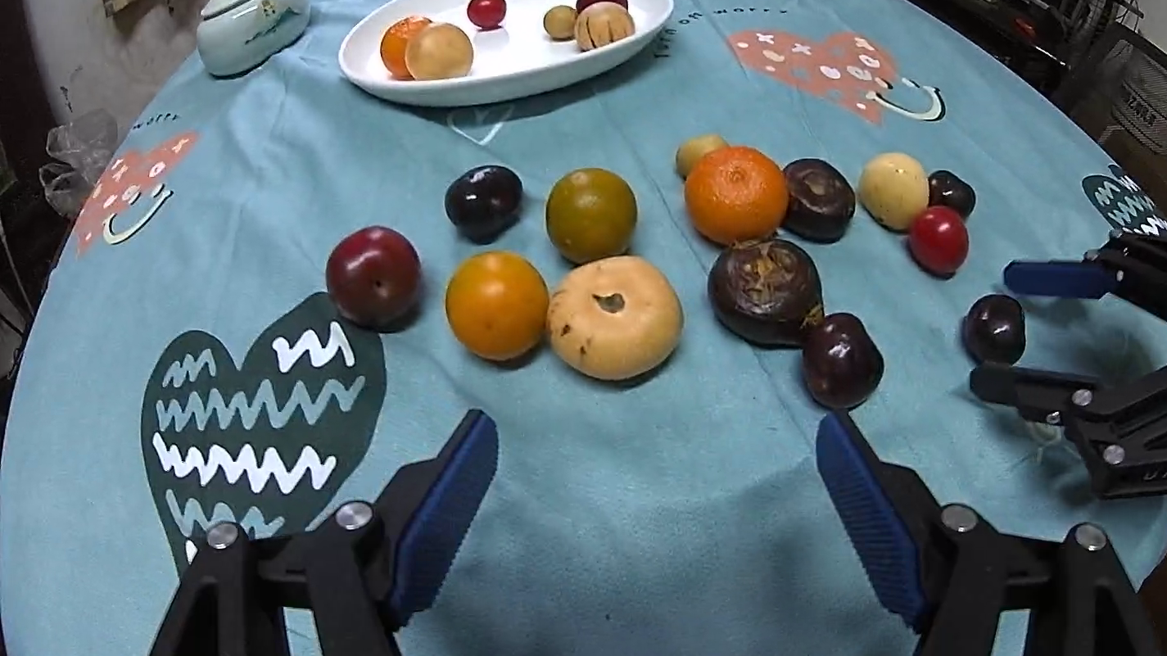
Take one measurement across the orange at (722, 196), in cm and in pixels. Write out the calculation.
Physical size: about 4.4 cm
Endpoints: (686, 204), (785, 183)
Apparent size = sqrt((785 - 686)^2 + (204 - 183)^2) = 101 px
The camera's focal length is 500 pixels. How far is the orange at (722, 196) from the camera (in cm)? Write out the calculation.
Distance from the camera = focal length * physical size / apparent size = 500 * 4.4 / 101 = 21.8 cm
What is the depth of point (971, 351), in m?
0.186
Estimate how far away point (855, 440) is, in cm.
9.7
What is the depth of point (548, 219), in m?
0.195
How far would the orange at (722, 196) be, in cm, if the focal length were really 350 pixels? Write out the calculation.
Distance from the camera = focal length * physical size / apparent size = 350 * 4.4 / 101 = 15.2 cm
